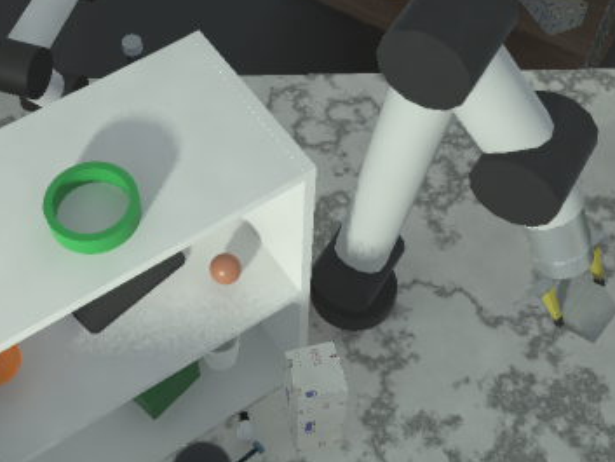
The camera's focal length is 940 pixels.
The distance between the lens and the spot at pixel (396,292) is 1.44m.
Looking through the camera, the spot at pixel (455,0) is about 0.90m away.
The ball at (225,269) has a depth from the camera of 1.14m.
